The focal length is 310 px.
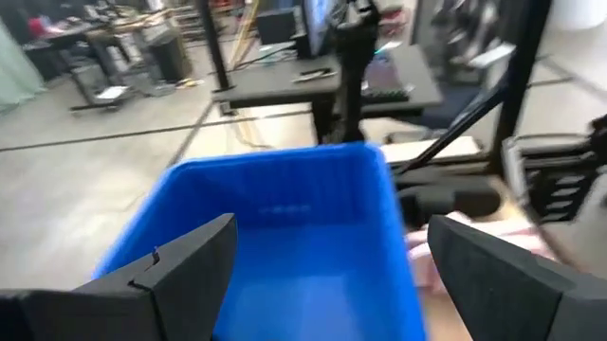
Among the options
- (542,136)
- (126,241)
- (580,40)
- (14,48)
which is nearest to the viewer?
(126,241)

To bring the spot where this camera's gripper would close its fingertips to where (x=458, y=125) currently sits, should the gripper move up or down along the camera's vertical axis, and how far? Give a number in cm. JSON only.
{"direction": "up", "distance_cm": 12.8}

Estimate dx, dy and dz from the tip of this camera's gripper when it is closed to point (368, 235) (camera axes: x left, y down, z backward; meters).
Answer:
(-0.123, 0.114, -0.546)

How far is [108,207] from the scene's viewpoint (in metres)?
2.256

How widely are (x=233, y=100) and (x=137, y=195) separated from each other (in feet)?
5.542

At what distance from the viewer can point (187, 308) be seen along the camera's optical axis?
71 millimetres

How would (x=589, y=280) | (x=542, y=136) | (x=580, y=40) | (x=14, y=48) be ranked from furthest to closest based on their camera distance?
(x=14, y=48) > (x=580, y=40) > (x=542, y=136) > (x=589, y=280)

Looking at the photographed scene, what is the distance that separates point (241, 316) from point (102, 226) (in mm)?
1999

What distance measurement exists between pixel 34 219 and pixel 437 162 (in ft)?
9.318

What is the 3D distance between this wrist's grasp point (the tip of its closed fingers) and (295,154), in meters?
0.495

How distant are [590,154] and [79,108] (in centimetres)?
481.7

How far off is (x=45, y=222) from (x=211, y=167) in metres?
2.399

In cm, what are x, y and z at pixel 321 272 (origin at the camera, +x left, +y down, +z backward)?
(-3.1, 19.6, -60.8)

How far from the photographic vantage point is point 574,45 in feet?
10.286

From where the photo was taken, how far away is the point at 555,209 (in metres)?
0.784

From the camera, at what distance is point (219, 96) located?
1.066m

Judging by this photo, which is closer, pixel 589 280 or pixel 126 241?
pixel 589 280

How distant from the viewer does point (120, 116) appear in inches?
139.79

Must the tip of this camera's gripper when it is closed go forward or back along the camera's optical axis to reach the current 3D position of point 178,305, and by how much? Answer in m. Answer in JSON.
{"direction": "back", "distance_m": 0.042}

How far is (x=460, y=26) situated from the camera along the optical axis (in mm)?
1662

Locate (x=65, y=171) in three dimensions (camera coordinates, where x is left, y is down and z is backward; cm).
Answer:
(218.9, -1.3, -276.9)

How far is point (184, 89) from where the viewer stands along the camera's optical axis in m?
3.922

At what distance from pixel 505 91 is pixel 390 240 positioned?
1.420ft

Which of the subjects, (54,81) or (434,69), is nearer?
(434,69)

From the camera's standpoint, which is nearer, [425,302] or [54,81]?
[425,302]

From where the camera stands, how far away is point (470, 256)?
0.272 ft

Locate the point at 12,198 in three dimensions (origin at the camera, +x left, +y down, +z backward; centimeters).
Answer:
(245.6, 21.1, -254.6)
